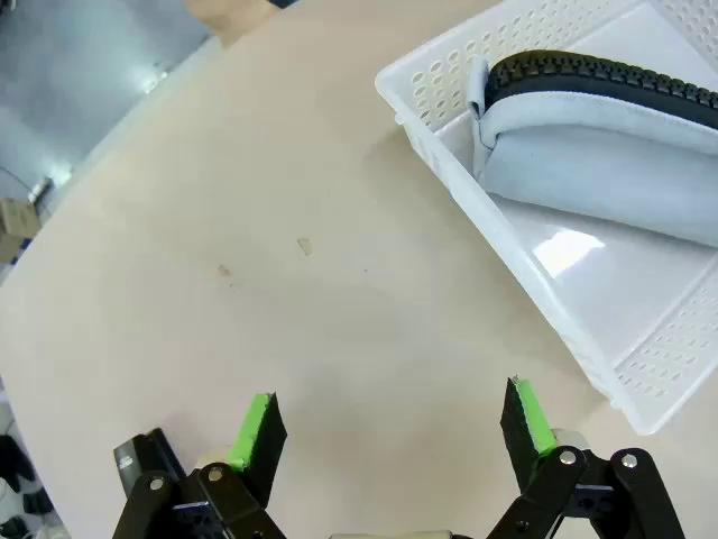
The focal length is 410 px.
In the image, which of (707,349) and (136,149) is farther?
(136,149)

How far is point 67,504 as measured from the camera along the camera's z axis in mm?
276

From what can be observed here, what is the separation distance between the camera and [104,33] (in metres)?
0.825

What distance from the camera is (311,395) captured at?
0.250 meters

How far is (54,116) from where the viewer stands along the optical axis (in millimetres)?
936

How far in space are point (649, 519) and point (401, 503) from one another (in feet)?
0.647

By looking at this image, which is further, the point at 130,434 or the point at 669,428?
the point at 130,434

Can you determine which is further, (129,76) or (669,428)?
(129,76)

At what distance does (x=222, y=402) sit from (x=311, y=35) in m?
0.286

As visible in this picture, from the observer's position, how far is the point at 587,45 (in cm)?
24.3

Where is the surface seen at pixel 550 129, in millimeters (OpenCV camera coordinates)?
(92, -70, 174)

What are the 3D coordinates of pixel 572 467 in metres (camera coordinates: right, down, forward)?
(0.050, 0.045, 0.079)

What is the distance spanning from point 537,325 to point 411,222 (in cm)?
10.1

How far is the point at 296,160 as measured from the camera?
273 mm

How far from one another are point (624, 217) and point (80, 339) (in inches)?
16.33

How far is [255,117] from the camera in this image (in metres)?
0.285

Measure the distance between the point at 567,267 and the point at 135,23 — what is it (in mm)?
1214

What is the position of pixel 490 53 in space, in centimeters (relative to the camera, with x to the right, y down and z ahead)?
(7.5, -12.7, 20.2)

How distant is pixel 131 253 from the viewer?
11.39 inches

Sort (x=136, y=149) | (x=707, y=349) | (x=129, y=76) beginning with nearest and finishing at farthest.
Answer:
(x=707, y=349), (x=136, y=149), (x=129, y=76)

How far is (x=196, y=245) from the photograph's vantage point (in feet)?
0.914

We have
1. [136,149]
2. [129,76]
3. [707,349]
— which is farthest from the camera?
[129,76]

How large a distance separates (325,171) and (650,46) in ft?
0.939
